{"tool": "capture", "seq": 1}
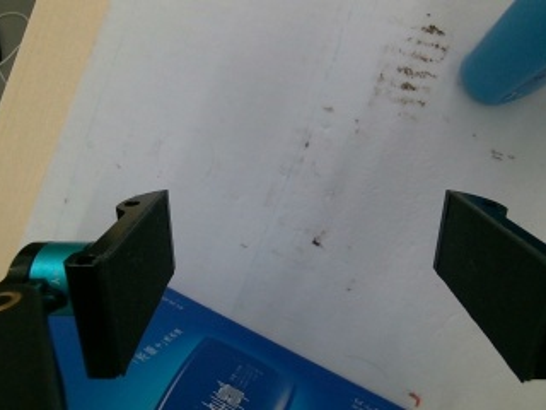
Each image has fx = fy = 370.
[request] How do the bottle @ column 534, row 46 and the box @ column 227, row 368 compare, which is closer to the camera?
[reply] The bottle
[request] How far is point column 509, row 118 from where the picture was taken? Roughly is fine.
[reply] 265 millimetres
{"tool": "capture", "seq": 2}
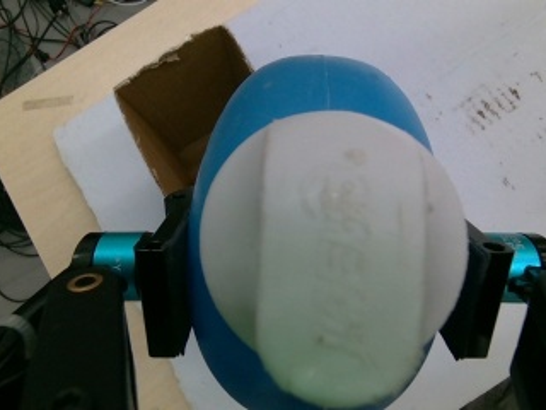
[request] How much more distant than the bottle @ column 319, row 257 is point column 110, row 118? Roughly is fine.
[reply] 402 millimetres
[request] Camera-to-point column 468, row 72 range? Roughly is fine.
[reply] 424 millimetres
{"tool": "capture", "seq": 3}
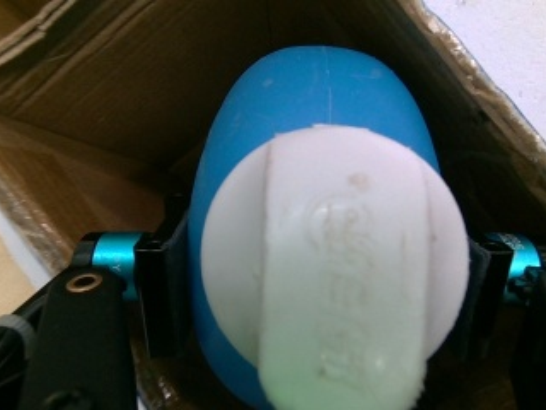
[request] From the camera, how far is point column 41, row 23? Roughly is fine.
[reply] 86 millimetres
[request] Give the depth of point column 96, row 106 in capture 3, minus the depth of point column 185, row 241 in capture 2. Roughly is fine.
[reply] 42 millimetres
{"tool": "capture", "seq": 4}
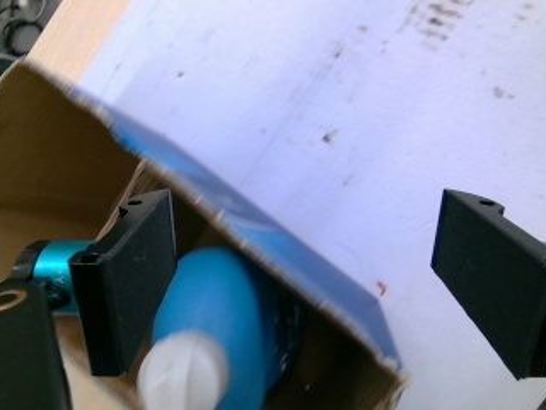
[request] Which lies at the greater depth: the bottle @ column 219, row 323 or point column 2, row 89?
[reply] Point column 2, row 89
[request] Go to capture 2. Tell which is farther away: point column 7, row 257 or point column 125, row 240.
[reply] Point column 7, row 257
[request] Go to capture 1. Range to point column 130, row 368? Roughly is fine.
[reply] 191 millimetres
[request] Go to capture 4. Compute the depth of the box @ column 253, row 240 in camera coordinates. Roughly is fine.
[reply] 176 millimetres
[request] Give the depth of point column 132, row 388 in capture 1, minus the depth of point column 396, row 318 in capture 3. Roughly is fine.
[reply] 123 millimetres
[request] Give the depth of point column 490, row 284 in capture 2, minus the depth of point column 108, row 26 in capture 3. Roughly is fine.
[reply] -23 millimetres
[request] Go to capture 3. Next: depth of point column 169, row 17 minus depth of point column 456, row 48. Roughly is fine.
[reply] 42 millimetres
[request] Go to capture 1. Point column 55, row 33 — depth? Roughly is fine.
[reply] 355 millimetres
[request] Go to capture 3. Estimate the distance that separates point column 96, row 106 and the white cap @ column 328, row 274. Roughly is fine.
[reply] 112 millimetres
